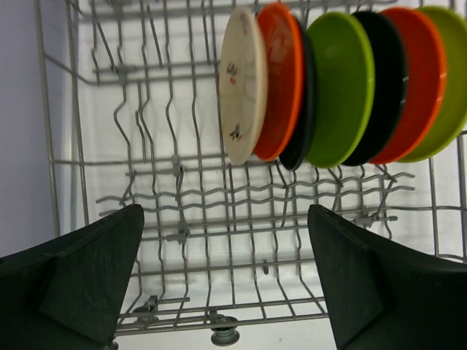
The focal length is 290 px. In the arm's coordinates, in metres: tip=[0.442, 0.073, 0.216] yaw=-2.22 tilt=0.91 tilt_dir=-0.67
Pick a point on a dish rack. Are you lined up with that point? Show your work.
Dish rack: at (179, 233)
Going straight down, the gripper lands at: (226, 195)
Error right in the picture: about -0.059 m
Error up in the picture: about -0.048 m
Picture right, in the arm's axes = (cos(yaw), sin(yaw)) = (cos(-2.22), sin(-2.22)) = (-0.605, -0.797)
Picture up, in the arm's axes = (-sin(yaw), cos(yaw)) = (0.797, -0.605)
Move = error right * picture right + error up * picture up = -0.059 * (-0.605, -0.797) + (-0.048) * (0.797, -0.605) = (-0.003, 0.076) m
New position = tip + move = (0.442, 0.073) + (-0.003, 0.076) = (0.439, 0.149) m
Length of the move = sqrt((-0.003)^2 + 0.076^2) = 0.076 m
Lined up (within 0.02 m)? 0.076 >= 0.02, so no
